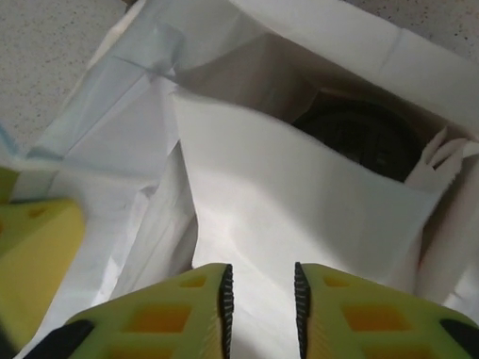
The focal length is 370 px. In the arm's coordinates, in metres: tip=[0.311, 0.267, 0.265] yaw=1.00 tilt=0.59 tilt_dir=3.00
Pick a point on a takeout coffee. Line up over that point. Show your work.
Takeout coffee: pixel (360, 140)
Spot straight below the gripper: (295, 247)
Offset right in the image ≈ 0.023 m
Offset up in the image ≈ 0.044 m
Image right, in the arm's axes = (cos(yaw), sin(yaw)) = (cos(1.00), sin(1.00)) = (0.540, 0.841)
Image up, in the arm's axes = (-sin(yaw), cos(yaw)) = (-0.841, 0.540)
Move = offset right × image right + offset up × image up = 0.023 × (0.540, 0.841) + 0.044 × (-0.841, 0.540) = (-0.025, 0.043) m
New position = tip + move = (0.311, 0.267) + (-0.025, 0.043) = (0.286, 0.310) m
Distance to move = √((-0.025)² + 0.043²) = 0.050 m
Lined up before the move (within 0.02 m)? 0.050 ≥ 0.02, so no
